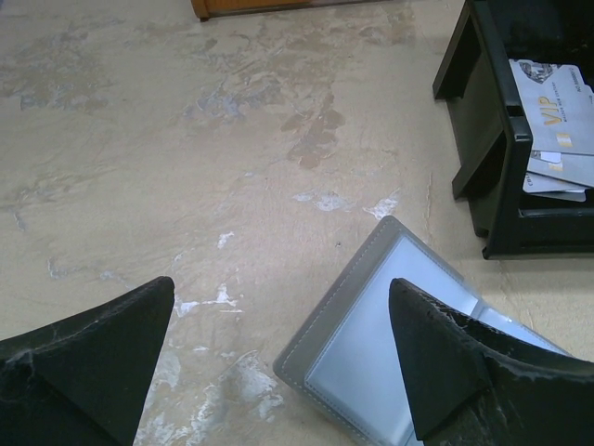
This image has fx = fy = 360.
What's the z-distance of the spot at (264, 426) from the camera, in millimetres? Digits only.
188
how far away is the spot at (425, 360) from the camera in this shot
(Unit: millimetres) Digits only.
106
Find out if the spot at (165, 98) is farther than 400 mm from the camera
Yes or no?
No
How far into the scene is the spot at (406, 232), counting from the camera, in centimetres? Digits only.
20.1
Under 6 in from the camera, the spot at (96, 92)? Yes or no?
No
